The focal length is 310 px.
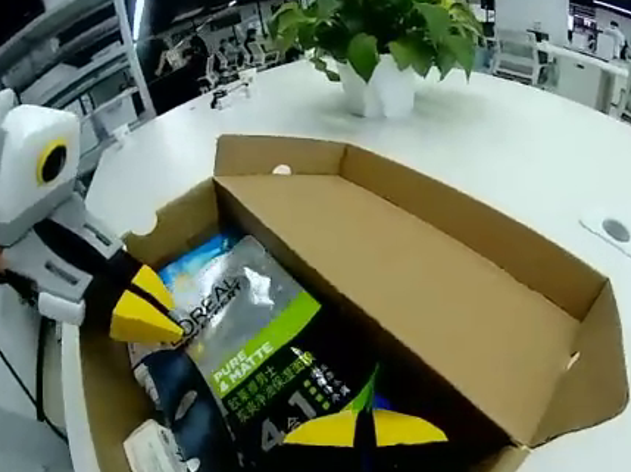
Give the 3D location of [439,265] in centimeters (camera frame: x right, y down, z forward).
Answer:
(7.9, 1.8, 18.8)

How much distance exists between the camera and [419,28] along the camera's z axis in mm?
398

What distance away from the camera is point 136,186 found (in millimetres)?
610

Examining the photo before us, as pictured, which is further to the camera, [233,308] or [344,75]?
[344,75]

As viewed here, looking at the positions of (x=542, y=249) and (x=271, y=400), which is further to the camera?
(x=542, y=249)

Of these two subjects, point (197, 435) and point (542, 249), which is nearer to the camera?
point (197, 435)

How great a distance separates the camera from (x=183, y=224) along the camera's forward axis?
26.8cm

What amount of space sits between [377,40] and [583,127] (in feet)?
1.513

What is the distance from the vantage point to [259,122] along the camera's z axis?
2.248 ft

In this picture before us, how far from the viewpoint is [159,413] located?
181mm

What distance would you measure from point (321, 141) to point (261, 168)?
0.246 feet

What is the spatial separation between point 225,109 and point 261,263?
879 mm

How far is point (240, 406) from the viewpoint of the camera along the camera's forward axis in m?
0.138

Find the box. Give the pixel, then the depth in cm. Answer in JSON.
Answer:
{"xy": [555, 384], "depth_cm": 9.6}

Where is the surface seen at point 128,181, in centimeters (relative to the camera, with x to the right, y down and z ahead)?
(-46.0, -14.5, 65.4)

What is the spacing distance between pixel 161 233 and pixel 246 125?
0.510 m

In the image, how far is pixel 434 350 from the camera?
11.0 centimetres

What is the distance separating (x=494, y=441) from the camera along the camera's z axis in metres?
0.078
